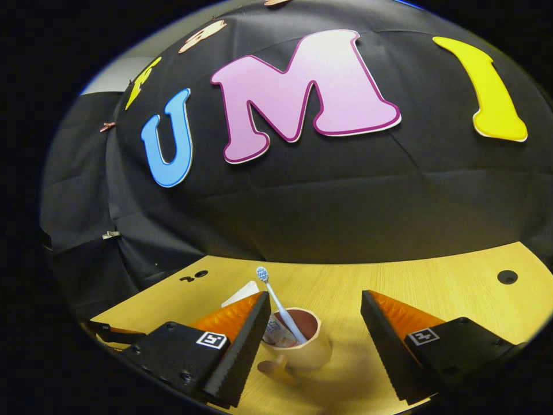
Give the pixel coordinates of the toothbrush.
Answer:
(279, 302)

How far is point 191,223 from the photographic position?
63.5 centimetres

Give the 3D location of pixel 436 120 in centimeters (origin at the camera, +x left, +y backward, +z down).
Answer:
(-25.5, -18.9, -17.4)

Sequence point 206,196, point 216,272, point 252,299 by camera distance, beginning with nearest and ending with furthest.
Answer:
1. point 252,299
2. point 206,196
3. point 216,272

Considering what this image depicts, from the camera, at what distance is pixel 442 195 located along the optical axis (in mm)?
234

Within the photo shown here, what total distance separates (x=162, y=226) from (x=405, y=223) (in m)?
0.901

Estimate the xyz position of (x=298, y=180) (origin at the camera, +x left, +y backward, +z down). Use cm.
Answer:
(-4.2, -36.0, -6.1)

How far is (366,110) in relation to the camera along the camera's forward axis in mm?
245

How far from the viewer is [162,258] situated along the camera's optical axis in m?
0.774

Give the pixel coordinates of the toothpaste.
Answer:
(242, 293)

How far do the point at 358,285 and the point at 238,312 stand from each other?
303mm

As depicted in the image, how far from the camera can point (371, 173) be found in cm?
28.9

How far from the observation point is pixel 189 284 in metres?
0.519

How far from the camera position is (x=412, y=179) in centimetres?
25.6

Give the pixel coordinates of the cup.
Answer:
(304, 349)

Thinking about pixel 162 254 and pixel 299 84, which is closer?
pixel 299 84

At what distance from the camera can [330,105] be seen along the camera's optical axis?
26.9cm

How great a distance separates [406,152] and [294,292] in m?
0.390

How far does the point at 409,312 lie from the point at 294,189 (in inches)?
12.72

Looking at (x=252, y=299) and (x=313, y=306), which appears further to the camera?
(x=313, y=306)
